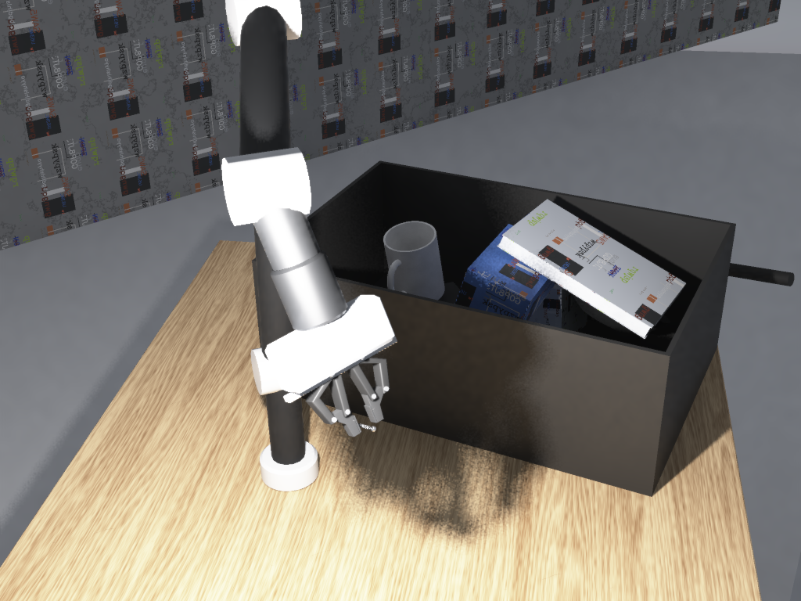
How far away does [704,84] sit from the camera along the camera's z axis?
5472 millimetres

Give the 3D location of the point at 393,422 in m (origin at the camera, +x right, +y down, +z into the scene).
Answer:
(-0.010, 0.177, 1.564)

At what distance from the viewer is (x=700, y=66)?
5710 mm

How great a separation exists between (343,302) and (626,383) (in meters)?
0.527

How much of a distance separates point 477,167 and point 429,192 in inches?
110.54

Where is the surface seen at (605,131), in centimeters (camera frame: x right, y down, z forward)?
(93.9, -77.4, 493.6)

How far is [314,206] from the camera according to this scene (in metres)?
4.282

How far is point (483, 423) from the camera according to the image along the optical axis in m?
1.489

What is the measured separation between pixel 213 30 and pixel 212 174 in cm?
58.8

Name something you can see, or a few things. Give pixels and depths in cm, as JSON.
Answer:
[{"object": "book", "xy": [593, 267], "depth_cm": 154.1}]

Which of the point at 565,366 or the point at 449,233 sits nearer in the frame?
the point at 565,366

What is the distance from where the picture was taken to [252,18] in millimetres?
1052

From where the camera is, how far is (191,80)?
4205 millimetres

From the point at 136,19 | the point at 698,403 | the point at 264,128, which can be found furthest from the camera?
the point at 136,19

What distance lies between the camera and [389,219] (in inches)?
74.41

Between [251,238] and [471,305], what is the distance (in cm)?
263.1

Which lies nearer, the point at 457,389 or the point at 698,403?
the point at 457,389

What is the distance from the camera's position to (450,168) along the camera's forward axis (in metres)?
4.591
